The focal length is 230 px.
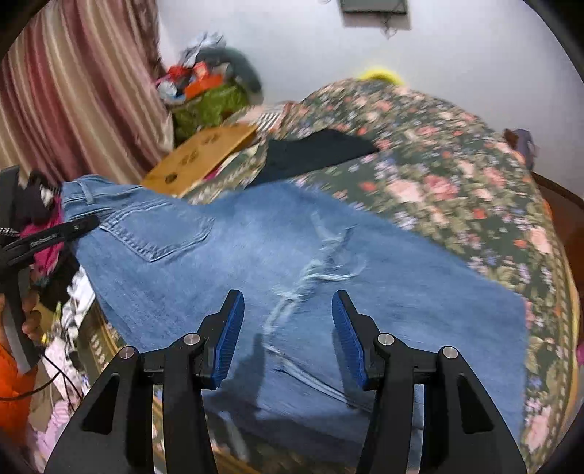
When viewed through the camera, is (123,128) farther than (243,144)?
Yes

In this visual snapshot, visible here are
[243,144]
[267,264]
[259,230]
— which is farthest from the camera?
[243,144]

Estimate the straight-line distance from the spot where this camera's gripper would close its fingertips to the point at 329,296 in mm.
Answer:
50

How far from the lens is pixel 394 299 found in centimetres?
15.7

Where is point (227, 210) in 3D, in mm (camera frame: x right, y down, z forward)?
(-71, -38, 262)

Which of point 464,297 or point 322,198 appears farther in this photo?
point 322,198

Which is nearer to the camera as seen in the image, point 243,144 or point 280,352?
point 280,352

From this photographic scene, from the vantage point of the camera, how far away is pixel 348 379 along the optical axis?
0.12 metres

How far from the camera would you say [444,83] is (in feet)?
2.85

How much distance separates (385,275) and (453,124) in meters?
0.56

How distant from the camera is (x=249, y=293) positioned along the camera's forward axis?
0.575 feet

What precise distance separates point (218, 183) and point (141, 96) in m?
1.49

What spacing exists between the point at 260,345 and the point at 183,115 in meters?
1.74

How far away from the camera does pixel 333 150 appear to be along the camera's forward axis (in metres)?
0.42

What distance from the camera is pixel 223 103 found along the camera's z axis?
132.9 centimetres

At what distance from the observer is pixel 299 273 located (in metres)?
0.18

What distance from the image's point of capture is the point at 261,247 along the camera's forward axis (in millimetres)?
209

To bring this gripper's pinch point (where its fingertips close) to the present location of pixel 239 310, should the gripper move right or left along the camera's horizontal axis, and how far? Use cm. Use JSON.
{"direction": "left", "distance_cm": 2.4}

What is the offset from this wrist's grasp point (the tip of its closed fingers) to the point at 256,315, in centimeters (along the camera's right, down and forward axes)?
(-2.3, 1.9, 3.2)

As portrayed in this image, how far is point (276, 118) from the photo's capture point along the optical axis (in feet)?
2.98

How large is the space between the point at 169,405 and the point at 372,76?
1.63 m

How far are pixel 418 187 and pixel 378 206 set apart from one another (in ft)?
0.29

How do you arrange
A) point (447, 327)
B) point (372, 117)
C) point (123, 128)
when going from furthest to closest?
point (123, 128) > point (372, 117) > point (447, 327)

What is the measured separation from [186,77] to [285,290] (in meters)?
1.88

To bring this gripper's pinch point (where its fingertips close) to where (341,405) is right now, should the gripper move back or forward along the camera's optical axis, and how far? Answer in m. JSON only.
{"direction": "back", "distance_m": 0.021}

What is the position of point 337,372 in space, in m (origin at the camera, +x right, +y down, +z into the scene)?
(0.033, 0.085, 0.126)

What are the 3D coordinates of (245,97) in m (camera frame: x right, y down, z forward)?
(-0.325, -1.158, 1.508)
